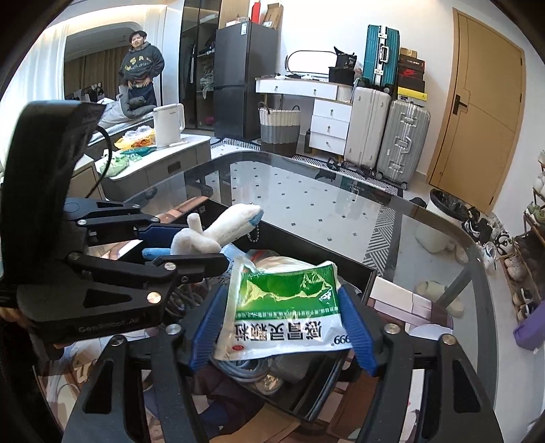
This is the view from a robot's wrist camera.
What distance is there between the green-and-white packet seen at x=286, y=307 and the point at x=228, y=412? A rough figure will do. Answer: Approximately 105 millimeters
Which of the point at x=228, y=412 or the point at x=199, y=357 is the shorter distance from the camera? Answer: The point at x=199, y=357
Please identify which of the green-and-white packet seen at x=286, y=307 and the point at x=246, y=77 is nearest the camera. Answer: The green-and-white packet seen at x=286, y=307
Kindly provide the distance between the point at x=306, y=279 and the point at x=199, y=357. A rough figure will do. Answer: Approximately 72 millimeters
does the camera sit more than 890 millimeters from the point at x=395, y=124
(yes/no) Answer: Yes
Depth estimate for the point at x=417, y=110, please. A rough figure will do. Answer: Approximately 1109 millimeters
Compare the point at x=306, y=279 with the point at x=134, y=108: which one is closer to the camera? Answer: The point at x=306, y=279
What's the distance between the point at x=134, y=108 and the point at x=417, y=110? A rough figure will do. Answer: Approximately 2324 millimeters
